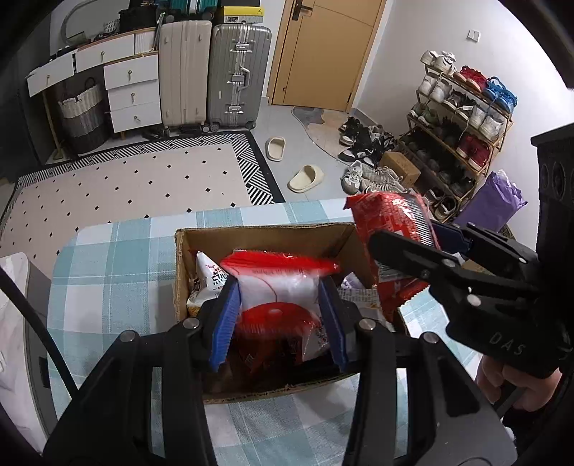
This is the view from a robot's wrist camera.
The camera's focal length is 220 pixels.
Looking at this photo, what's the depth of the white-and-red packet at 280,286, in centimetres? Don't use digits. Twelve centimetres.
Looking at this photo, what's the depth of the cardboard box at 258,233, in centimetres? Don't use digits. Twenty-five centimetres.
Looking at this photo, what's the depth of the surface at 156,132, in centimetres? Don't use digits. One hundred thirty-five centimetres.
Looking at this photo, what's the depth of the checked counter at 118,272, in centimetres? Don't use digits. Twenty-seven centimetres.
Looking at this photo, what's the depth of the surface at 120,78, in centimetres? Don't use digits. Eighty-nine centimetres.
